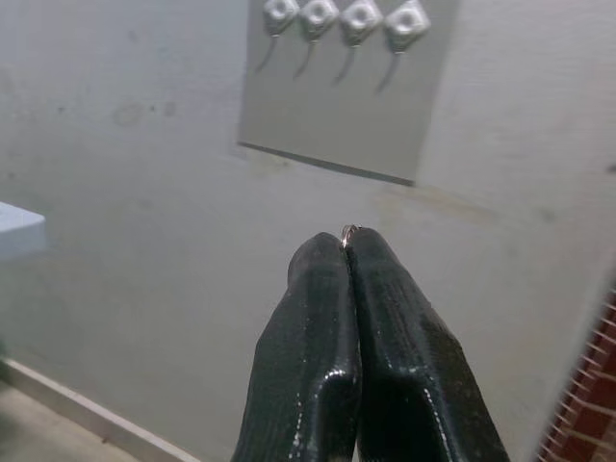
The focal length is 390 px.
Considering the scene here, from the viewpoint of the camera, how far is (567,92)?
0.455 metres

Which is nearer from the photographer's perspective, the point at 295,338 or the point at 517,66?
the point at 295,338

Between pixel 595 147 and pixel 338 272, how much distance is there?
51.8 cm

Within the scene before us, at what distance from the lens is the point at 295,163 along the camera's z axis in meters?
0.607

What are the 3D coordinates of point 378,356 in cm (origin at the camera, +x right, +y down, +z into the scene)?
(1.1, 2.0, 6.0)

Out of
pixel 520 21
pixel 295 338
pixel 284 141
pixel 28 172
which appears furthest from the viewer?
pixel 28 172

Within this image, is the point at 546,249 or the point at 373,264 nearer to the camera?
the point at 373,264

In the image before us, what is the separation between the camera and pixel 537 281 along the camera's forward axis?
0.517 metres

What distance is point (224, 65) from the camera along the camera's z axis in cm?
61.3

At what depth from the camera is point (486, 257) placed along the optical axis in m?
0.533

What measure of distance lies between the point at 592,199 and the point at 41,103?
1001 millimetres

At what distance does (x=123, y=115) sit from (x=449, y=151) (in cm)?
58.5

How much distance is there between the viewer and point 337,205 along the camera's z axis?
23.53 inches

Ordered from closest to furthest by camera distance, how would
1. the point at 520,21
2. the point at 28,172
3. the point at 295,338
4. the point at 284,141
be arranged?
1. the point at 295,338
2. the point at 520,21
3. the point at 284,141
4. the point at 28,172

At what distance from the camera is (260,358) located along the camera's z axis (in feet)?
0.206

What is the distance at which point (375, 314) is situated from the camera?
6.5cm

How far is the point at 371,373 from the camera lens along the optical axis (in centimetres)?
6.0

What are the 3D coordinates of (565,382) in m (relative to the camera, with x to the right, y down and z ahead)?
(0.349, 0.208, 0.530)

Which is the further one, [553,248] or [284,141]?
[284,141]

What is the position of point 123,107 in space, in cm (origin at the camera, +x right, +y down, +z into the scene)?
(-34.2, -22.5, 72.8)

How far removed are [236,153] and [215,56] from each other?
153 mm

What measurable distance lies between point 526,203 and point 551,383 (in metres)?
0.258

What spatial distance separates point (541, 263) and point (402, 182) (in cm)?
20.7
